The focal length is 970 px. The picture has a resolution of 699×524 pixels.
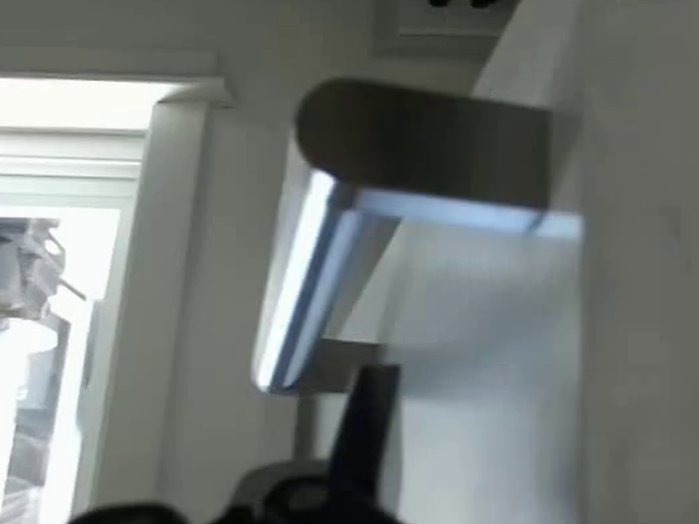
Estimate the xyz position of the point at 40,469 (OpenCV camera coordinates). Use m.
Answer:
(-0.304, 0.208, 1.010)

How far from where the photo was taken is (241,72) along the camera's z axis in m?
0.96

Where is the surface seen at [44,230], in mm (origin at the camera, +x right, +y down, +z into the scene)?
(-313, -31, 1064)

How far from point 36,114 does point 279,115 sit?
0.790 ft

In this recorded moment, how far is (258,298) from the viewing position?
0.89 metres

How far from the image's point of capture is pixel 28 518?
1.00m

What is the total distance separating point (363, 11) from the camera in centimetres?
96.1

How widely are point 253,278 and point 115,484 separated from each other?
21.1 centimetres

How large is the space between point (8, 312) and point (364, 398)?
3.201ft

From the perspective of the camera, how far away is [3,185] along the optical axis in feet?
3.39

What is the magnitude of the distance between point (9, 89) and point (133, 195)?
0.14 meters

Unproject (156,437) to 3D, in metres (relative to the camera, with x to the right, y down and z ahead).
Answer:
(-0.161, 0.150, 0.851)

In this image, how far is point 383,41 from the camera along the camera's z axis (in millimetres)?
937

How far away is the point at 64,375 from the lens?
102.7 cm

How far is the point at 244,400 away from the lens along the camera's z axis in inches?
33.93

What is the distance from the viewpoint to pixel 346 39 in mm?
954
